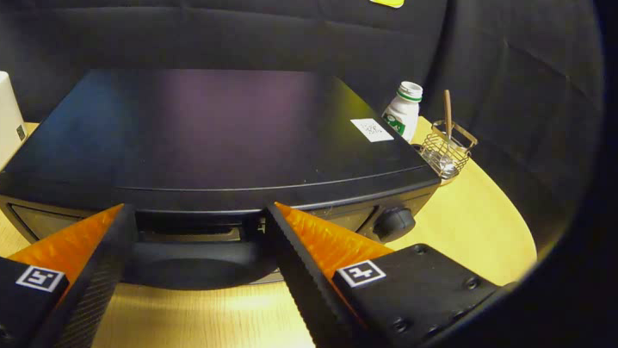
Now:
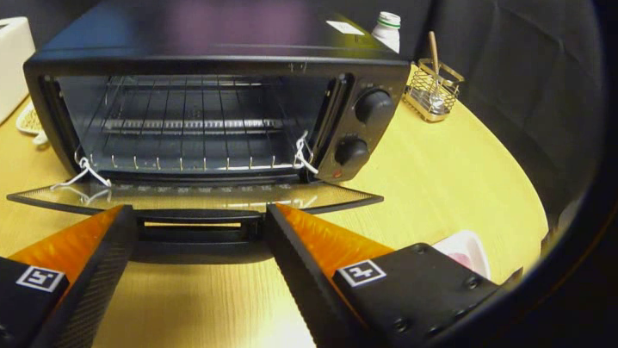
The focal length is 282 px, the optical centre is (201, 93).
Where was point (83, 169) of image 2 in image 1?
hidden
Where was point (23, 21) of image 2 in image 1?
[4, 77]
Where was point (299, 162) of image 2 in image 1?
hidden
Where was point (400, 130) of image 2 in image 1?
hidden
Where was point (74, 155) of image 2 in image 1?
hidden
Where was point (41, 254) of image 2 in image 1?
on the gripper
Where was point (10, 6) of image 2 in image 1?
out of view
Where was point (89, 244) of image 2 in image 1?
on the gripper
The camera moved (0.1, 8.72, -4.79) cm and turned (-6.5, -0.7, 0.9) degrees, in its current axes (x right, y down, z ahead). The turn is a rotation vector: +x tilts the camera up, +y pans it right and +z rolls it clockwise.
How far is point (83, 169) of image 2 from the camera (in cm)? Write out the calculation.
Same point in image 1: hidden, so can't triangulate
Depth by eye ≈ 26.6 cm
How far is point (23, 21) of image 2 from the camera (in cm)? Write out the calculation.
Same point in image 1: (4, 77)
Lens distortion: too large to triangulate
Depth by eye ≈ 44.9 cm
